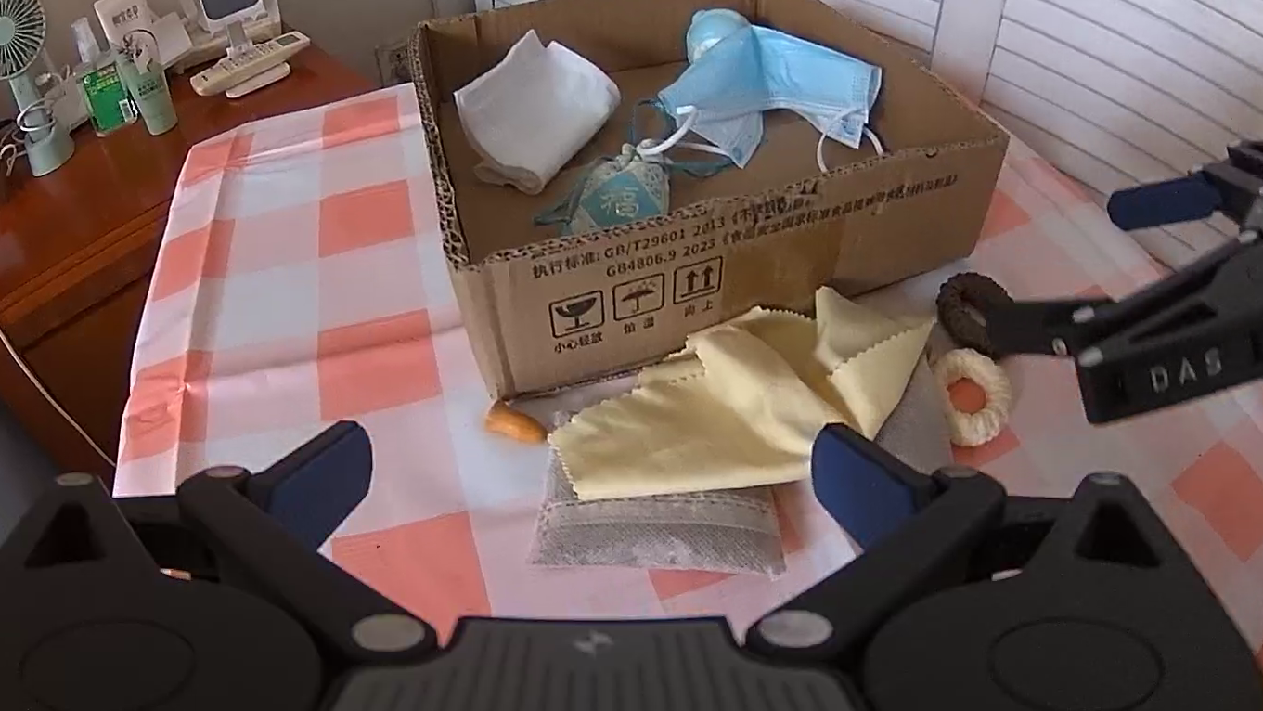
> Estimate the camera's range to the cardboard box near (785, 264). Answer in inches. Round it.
11in or so.
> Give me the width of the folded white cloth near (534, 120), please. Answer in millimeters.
Roughly 65mm.
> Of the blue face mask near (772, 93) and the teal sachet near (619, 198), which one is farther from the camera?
The blue face mask is deeper.
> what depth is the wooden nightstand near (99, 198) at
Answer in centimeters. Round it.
Close to 52cm.
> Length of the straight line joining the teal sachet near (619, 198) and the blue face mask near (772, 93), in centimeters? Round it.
Around 15cm.
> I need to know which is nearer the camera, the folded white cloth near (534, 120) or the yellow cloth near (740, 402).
I'd say the yellow cloth.
